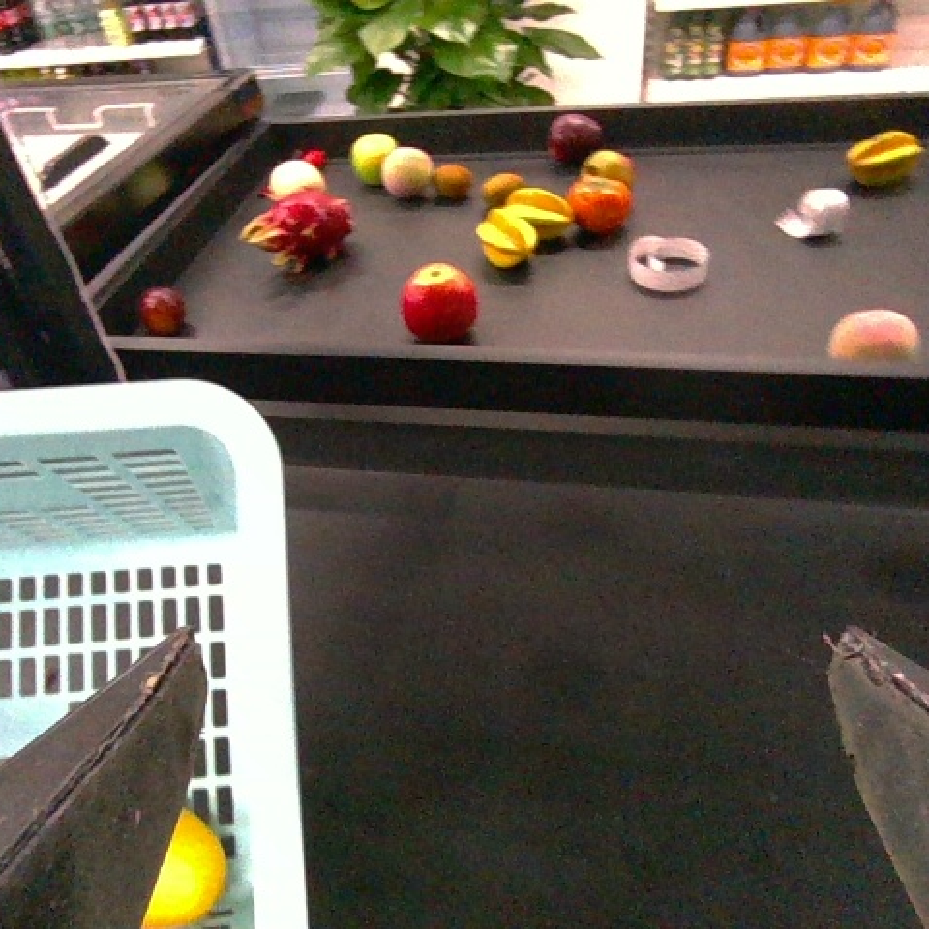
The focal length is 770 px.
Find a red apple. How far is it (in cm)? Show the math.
Position in the image: (438, 295)
Edges: (401, 302), (477, 302)
Apparent size = 477 − 401 = 76 px
Real size ≈ 9.1 cm
Depth = focal length × real size ÷ apparent size = 770 × 9.1 ÷ 76 = 92.2 cm
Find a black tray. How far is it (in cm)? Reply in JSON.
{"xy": [566, 720], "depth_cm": 57.8}
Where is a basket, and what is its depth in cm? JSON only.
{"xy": [6, 552], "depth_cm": 45.4}
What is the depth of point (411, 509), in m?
0.747
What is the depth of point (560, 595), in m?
0.658
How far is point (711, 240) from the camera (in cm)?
106.2
